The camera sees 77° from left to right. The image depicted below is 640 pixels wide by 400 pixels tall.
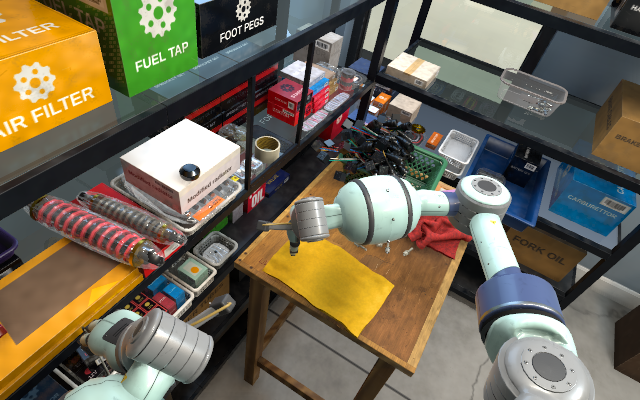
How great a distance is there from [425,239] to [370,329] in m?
0.292

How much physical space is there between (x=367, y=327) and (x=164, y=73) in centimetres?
63.1

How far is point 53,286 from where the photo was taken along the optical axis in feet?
2.176

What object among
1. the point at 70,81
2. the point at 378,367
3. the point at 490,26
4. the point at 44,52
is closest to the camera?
the point at 44,52

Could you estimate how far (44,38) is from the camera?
464 mm

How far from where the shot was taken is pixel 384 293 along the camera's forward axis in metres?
0.927

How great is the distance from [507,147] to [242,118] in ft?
3.557

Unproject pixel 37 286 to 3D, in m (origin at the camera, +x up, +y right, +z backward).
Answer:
(-0.141, -0.461, -0.659)

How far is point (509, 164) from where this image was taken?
58.41 inches

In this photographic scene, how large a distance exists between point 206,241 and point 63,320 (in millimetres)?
447

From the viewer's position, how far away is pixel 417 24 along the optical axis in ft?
5.393

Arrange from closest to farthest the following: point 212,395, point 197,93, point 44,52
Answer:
1. point 44,52
2. point 197,93
3. point 212,395

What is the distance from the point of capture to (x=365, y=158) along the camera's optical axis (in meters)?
1.100

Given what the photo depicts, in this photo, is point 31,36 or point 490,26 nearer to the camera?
point 31,36

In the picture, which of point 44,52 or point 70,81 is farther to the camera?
point 70,81

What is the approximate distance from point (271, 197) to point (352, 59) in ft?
3.726

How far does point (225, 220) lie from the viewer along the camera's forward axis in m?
1.129

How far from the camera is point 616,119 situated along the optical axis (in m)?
1.182

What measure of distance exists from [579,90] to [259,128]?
127.5 centimetres

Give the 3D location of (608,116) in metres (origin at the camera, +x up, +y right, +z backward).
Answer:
(0.264, 0.913, -1.277)

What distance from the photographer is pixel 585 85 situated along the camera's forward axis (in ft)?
5.065

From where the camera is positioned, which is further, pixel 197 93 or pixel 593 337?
pixel 593 337

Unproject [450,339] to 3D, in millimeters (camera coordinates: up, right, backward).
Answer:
(-584, 547, -1691)
